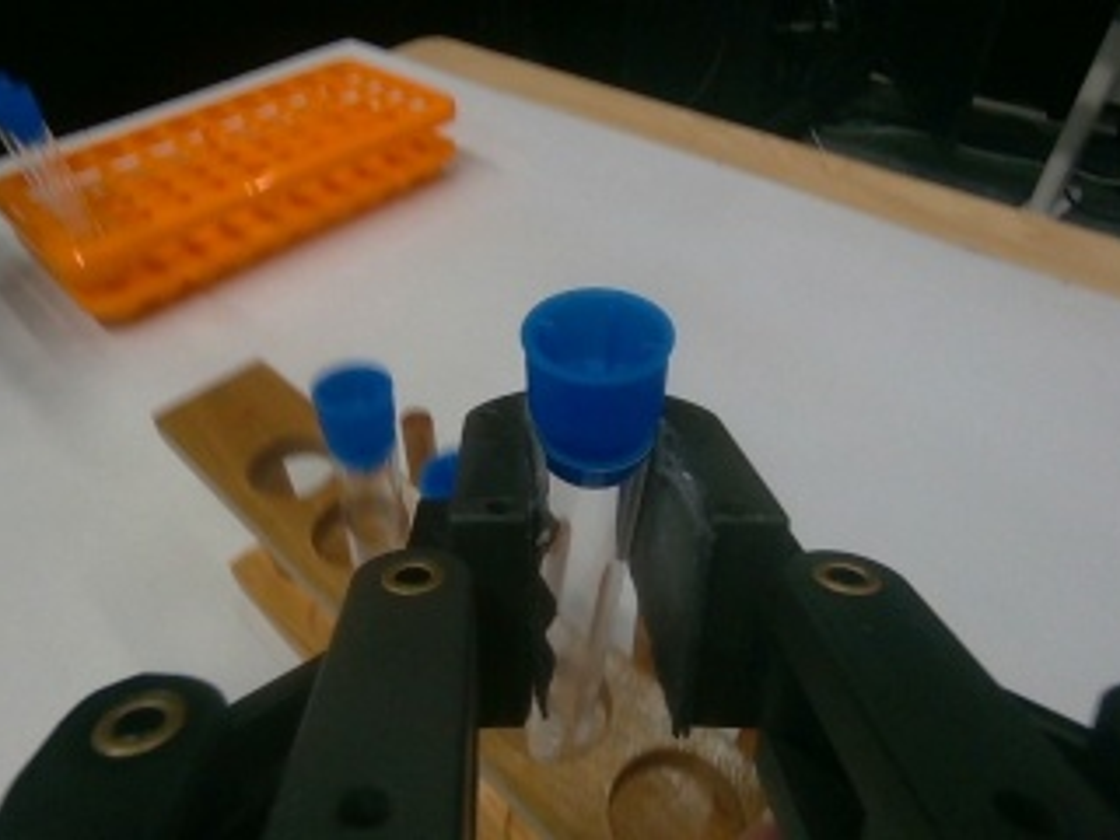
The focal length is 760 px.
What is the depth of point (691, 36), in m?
1.510
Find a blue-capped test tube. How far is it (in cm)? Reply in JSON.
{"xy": [1, 96], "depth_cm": 31.3}
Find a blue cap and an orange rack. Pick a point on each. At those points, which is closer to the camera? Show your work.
Blue cap: at (355, 411), depth: about 14.6 cm
Orange rack: at (208, 187), depth: about 40.0 cm
Depths: 14.6 < 40.0
Closer to the camera: blue cap
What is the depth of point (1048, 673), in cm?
23.0
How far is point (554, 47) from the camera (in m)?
1.653
